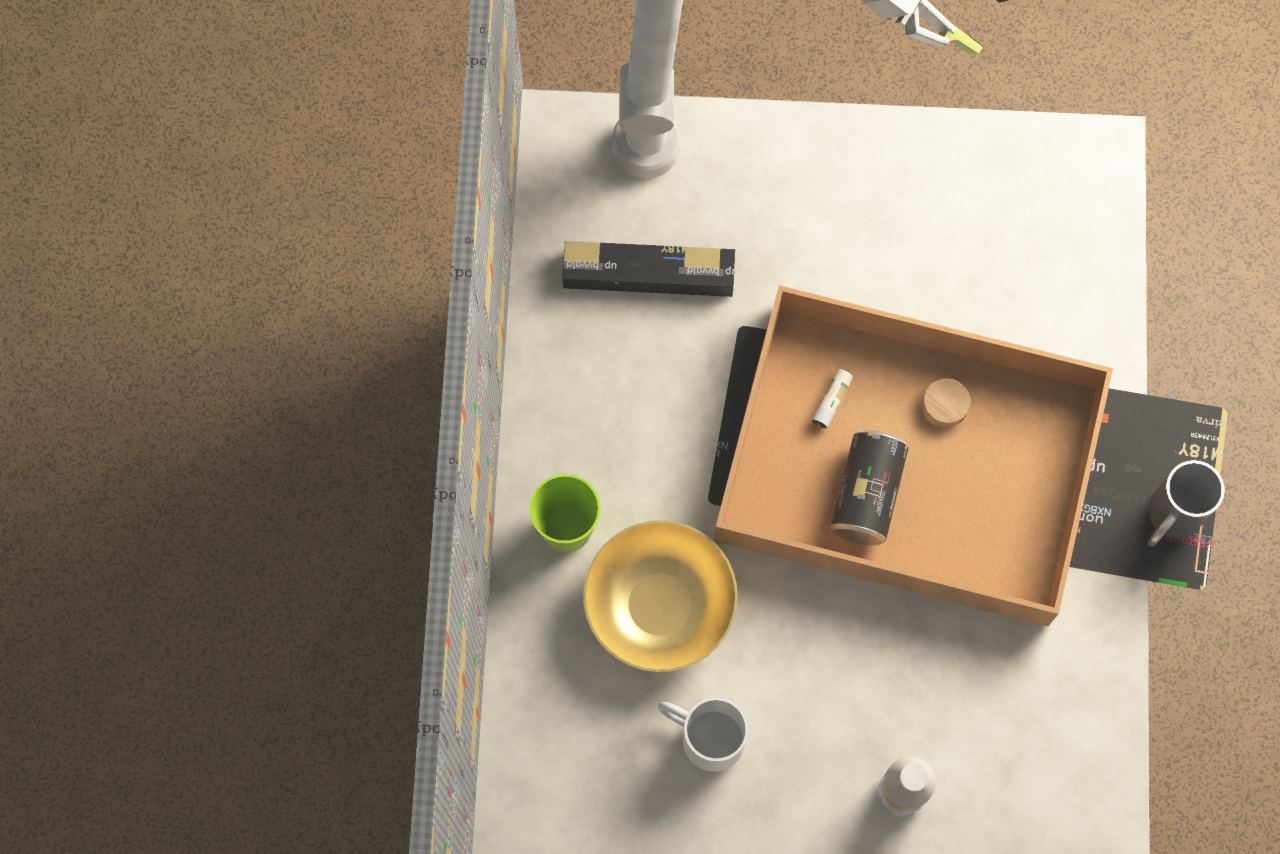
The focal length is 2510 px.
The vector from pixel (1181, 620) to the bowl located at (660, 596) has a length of 1.10 m.
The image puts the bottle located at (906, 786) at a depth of 2.73 m.
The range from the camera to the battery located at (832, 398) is 2.95 m.
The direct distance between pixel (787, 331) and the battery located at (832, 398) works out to 0.10 m.
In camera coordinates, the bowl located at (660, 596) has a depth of 2.91 m.
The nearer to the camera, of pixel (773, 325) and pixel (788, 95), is pixel (773, 325).
